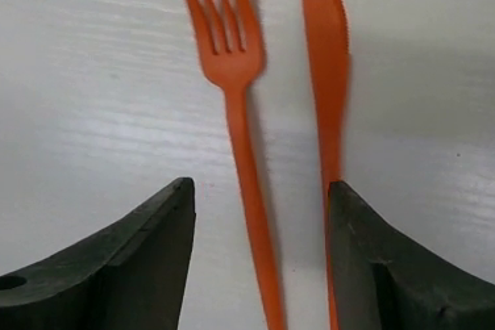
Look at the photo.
Q: Would swinging the camera left bring the orange knife at 325,63 closer to the middle of the image?
A: no
B: yes
A: A
Q: Which way should the wrist shift in the image, right or left, to go from hovering above the orange knife at 325,63 to hovering above the orange fork at 241,129?
A: left
B: right
A: A
